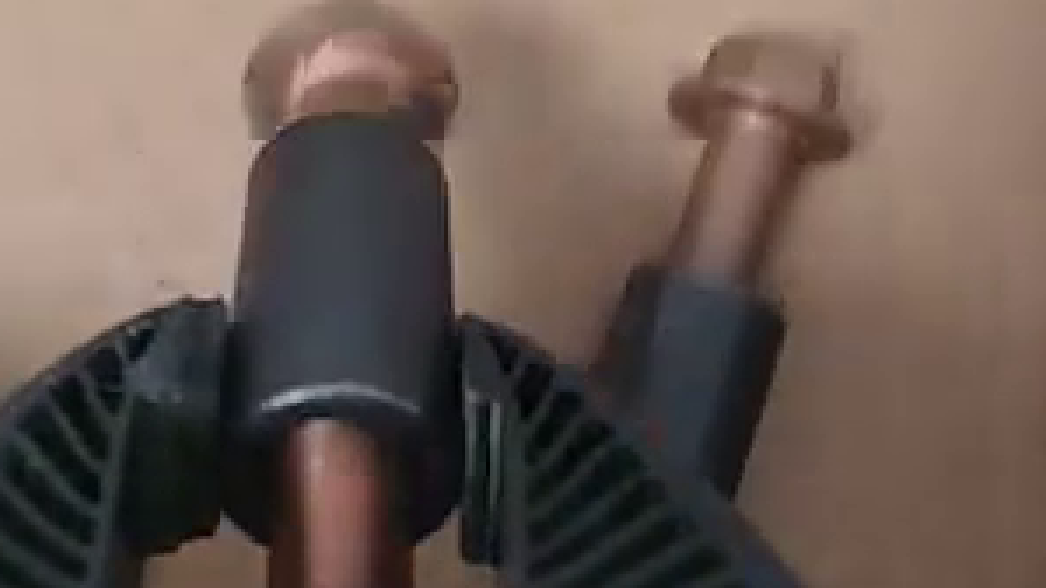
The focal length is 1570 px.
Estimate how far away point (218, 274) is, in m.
0.181
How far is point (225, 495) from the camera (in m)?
0.123
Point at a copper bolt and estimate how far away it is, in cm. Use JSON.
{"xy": [757, 103], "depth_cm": 18.6}
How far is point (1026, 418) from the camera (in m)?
0.176
